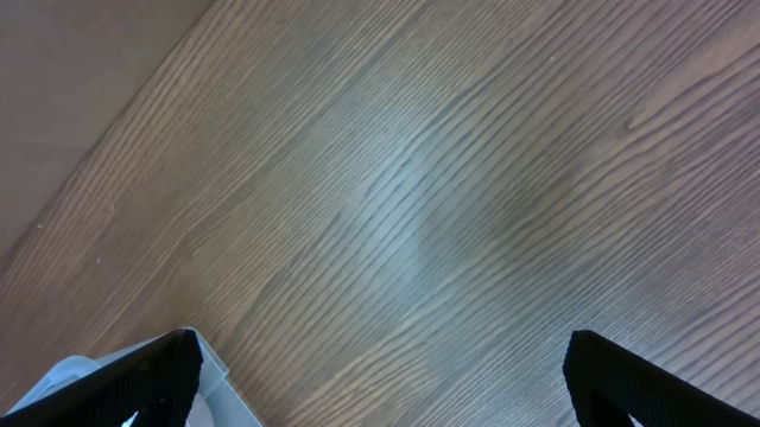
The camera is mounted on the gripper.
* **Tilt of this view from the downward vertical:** 12 degrees
